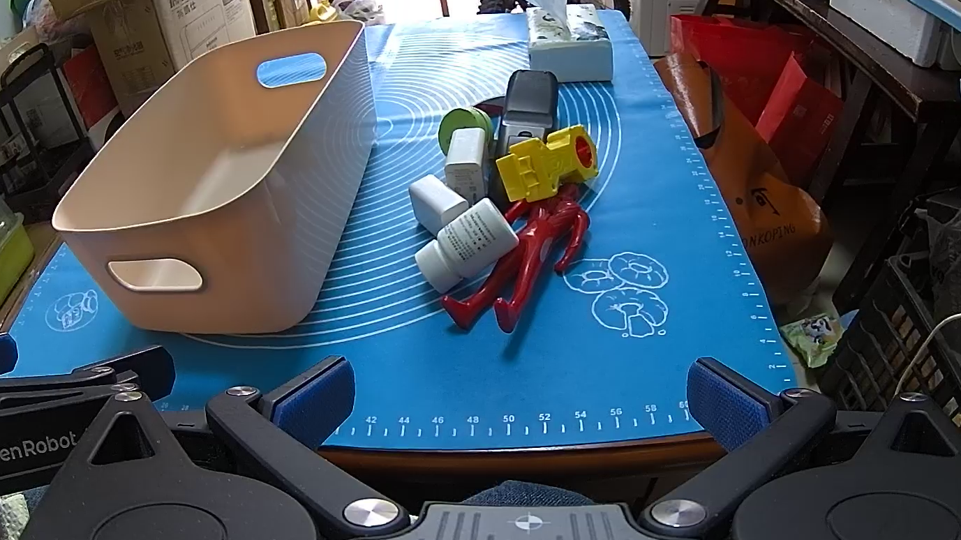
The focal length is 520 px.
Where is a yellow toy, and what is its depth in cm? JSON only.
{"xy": [532, 169], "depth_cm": 36.1}
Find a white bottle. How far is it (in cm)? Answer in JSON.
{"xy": [479, 235], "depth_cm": 32.6}
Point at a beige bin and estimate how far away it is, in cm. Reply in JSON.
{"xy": [207, 220], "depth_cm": 24.1}
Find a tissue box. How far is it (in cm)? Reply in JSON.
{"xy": [575, 53], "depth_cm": 54.3}
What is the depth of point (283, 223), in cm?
28.3
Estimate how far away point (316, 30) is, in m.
0.46
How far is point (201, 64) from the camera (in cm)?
44.5
